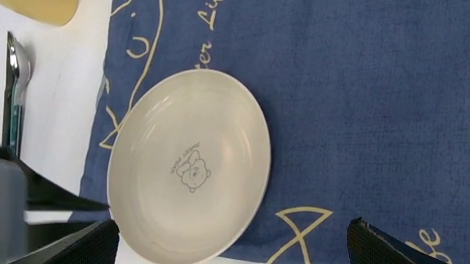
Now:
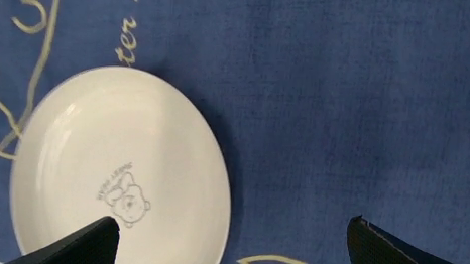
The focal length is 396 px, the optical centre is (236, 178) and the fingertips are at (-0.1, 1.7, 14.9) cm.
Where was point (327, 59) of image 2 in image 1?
[348, 55]
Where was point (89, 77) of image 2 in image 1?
[174, 80]
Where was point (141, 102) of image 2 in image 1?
[210, 96]
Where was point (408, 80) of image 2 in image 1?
[410, 62]
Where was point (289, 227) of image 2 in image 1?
[318, 180]
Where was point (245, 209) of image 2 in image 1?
[283, 168]
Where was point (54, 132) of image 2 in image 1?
[144, 124]
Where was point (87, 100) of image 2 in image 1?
[170, 99]
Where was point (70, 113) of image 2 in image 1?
[156, 109]
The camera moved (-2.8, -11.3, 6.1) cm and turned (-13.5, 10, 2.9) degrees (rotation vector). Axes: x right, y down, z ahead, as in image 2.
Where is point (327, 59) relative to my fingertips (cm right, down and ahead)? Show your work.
Match in image 1: (348, 55)
Lens distortion: small
With the camera's turn undone = (348, 55) rotated by (13.5, -10, -2.9) degrees = (275, -56)
Shift in y = -56 − 59 = -115 px
Pixels from centre = -56 − 178 = -234 px
Depth = (focal length × move down − pixels from centre × move ahead) ÷ shift = (396 × (-11.3) − (-234) × 6.1) ÷ (-115) = (-4474.8 − (-1427.4)) ÷ (-115) = -3047.4 ÷ (-115) = 26.5 cm
Right of the camera = (x − centre x) × depth ÷ focal length = (327 − 236) × 26.5 ÷ 396 = 6.1 cm
Down from the camera = (y − centre y) × depth ÷ focal length = (59 − 178) × 26.5 ÷ 396 = -8.0 cm
Offset = (right, down, depth) − fingertips = (6.1, -8.0, 26.5) − (-0.1, 1.7, 14.9) = (6.2, -9.7, 11.6) cm
Between the fingers? no
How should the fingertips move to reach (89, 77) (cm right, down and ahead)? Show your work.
Match in image 1: (174, 80)
Lens distortion: small
With the camera's turn undone = (174, 80) rotated by (13.5, -10, -2.9) degrees = (82, -29)
Shift in y = -29 − 77 = -106 px
Pixels from centre = -29 − 178 = -207 px
Depth = (focal length × move down − pixels from centre × move ahead) ÷ shift = (396 × (-11.3) − (-207) × 6.1) ÷ (-106) = (-4474.8 − (-1262.7)) ÷ (-106) = -3212.1 ÷ (-106) = 30.3 cm
Right of the camera ≈ -11.4 cm
Down from the camera ≈ -7.8 cm
Offset = (right, down, depth) − fingertips = (-11.4, -7.8, 30.3) − (-0.1, 1.7, 14.9) = (-11.3, -9.5, 15.4) cm
Between the fingers? no
